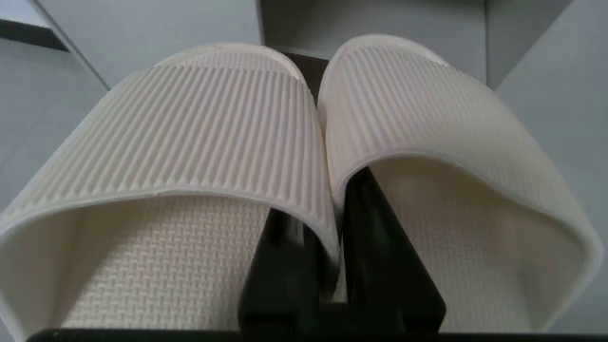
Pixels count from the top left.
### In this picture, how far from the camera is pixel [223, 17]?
The camera is 33.0 cm from pixel [223, 17].

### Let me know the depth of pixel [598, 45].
It's 24.6 cm away.

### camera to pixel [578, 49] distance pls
Pixel [578, 49] sits about 25.4 cm away.

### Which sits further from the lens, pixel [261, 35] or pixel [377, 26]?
Farther: pixel [377, 26]

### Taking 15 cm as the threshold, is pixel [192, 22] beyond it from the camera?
yes

